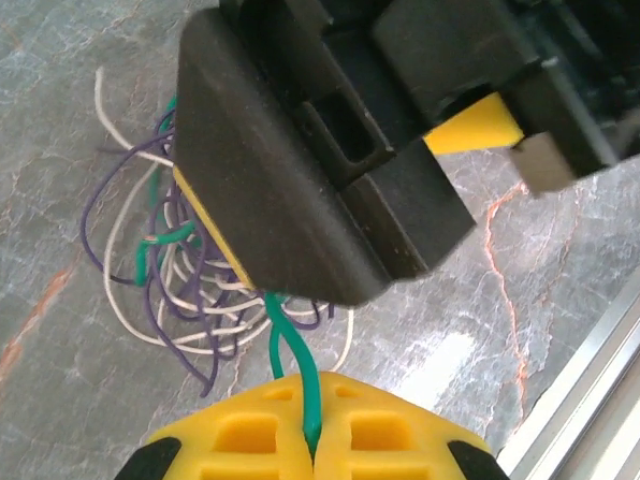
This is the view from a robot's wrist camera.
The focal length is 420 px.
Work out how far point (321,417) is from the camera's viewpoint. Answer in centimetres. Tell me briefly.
Around 7 cm.
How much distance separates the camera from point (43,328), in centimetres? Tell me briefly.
Close to 17 cm.
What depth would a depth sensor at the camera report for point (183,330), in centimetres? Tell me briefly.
About 18 cm from the camera.
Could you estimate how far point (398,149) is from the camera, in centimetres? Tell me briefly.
Roughly 6 cm.
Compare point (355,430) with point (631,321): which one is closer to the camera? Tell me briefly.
Point (355,430), by the look of it.
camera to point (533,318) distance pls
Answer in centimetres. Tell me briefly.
Close to 21 cm.
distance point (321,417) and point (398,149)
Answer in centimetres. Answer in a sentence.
The distance is about 5 cm.
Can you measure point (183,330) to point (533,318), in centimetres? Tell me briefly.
Estimated: 17 cm.
